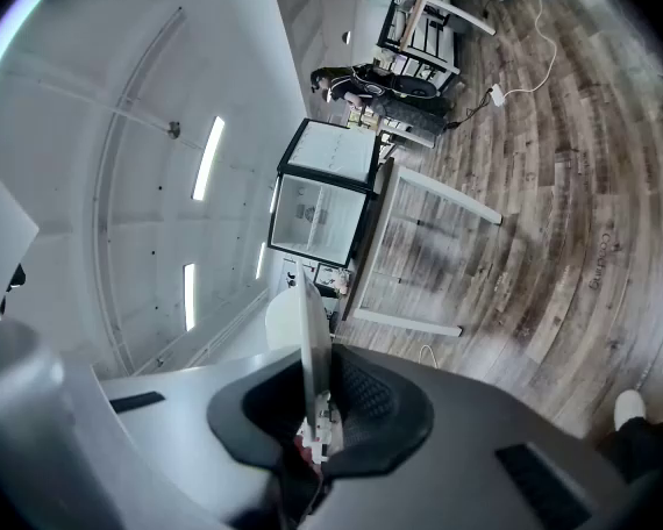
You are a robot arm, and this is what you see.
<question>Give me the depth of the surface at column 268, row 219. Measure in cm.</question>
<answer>Depth: 512.0 centimetres.</answer>
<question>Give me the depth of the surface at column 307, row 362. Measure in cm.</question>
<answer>It's about 8.3 centimetres away.</answer>
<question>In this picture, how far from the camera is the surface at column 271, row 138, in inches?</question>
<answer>Around 145.2 inches.</answer>
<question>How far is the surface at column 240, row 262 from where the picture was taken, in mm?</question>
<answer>That's 4692 millimetres.</answer>
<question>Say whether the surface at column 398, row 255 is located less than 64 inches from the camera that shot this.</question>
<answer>No</answer>
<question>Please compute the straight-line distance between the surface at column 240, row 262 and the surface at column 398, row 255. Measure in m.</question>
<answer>That's roughly 4.273 metres.</answer>
